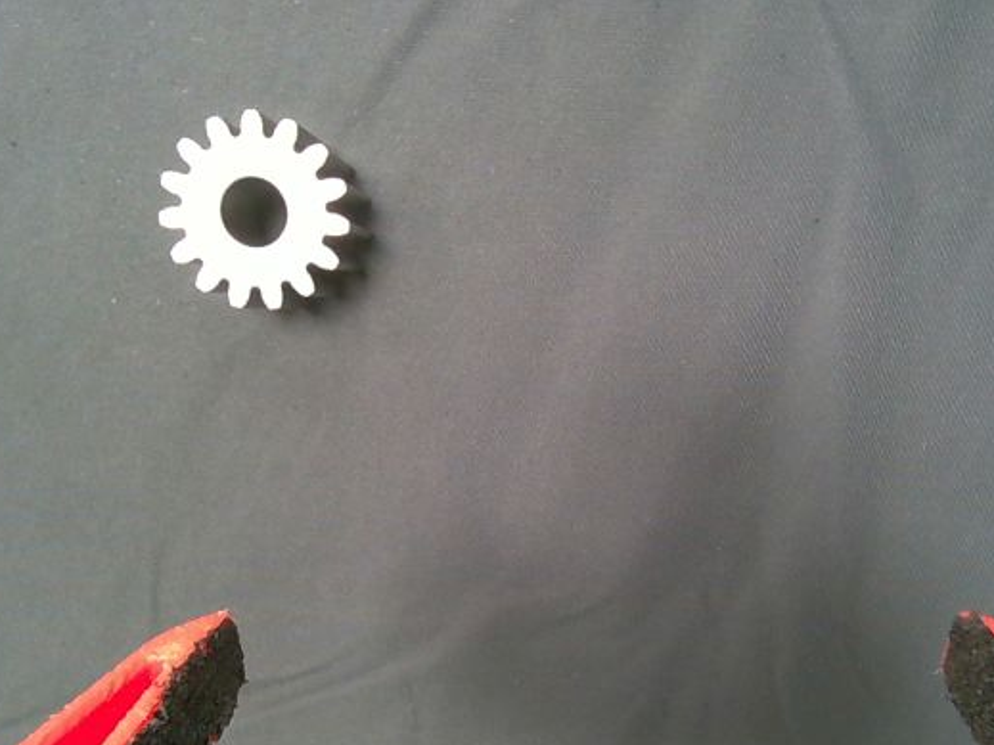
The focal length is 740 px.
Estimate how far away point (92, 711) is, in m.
0.074
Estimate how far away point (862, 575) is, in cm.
20.3
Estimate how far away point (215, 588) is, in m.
0.203
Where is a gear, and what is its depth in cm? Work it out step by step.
Location: (253, 217)
Endpoints: (252, 289), (260, 117)
Apparent size = √((260 - 252)² + (289 - 117)²) = 172 px
Real size ≈ 3.6 cm
Distance = focal length · real size / apparent size = 740 · 3.6 / 172 = 15.5 cm
